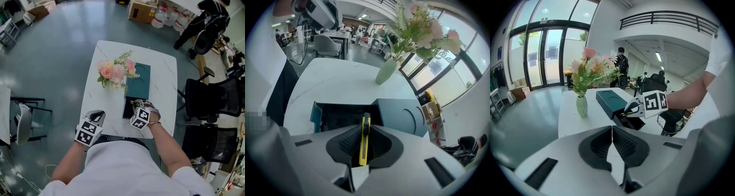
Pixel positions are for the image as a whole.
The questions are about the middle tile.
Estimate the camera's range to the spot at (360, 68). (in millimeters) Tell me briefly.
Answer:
Relative to the camera, the spot at (360, 68) sits at a depth of 297 mm.
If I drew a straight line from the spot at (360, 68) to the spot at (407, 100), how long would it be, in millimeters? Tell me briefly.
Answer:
Taking depth into account, the spot at (360, 68) and the spot at (407, 100) are 270 mm apart.
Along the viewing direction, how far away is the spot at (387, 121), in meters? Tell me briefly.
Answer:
The range from the camera to the spot at (387, 121) is 0.115 m.
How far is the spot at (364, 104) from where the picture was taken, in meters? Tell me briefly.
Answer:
From the lens, the spot at (364, 104) is about 0.198 m away.
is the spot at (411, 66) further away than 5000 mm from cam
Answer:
No
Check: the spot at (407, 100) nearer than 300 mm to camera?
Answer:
Yes
